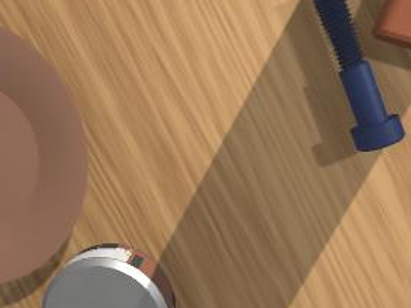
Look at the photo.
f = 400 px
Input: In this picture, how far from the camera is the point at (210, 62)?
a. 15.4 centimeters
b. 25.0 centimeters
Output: b
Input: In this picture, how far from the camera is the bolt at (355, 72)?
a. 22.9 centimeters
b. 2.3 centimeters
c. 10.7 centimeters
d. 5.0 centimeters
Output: a
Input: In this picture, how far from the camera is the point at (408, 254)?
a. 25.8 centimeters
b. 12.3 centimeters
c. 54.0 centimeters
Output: a
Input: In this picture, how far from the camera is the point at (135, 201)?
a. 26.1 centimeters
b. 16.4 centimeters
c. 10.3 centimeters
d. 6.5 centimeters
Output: a
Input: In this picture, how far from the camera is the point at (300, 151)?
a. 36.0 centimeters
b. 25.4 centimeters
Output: b
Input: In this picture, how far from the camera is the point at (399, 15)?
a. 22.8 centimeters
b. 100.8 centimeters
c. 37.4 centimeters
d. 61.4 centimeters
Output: a
